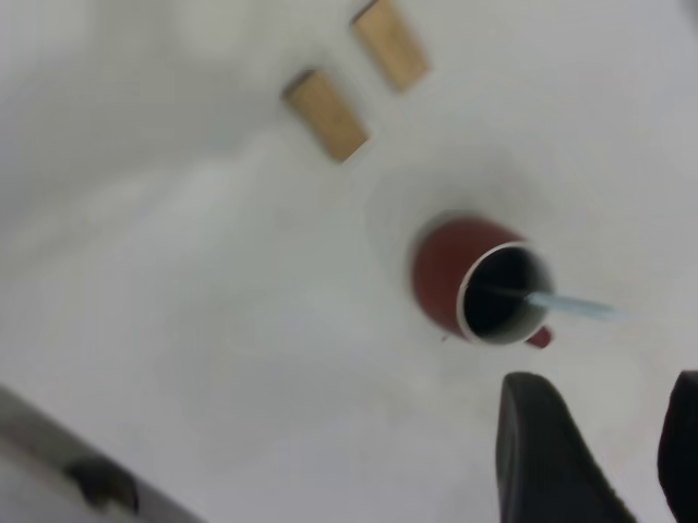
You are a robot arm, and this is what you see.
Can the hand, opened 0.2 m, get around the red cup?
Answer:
Yep
